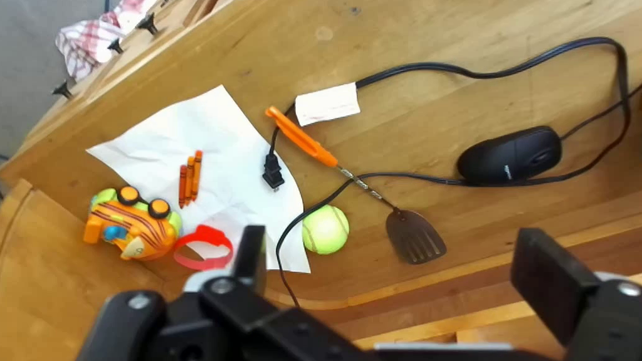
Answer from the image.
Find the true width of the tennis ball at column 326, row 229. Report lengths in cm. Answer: 6.1
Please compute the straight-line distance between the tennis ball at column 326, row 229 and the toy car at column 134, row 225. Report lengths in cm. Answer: 25.3
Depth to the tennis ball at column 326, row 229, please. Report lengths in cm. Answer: 56.7
